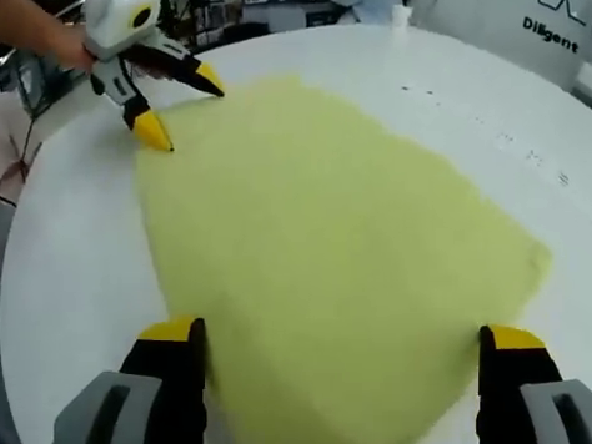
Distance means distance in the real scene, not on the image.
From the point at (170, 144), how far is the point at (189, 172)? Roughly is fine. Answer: 54 mm
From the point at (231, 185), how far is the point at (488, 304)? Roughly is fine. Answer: 187 mm
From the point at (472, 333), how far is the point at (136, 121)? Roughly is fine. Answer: 304 mm
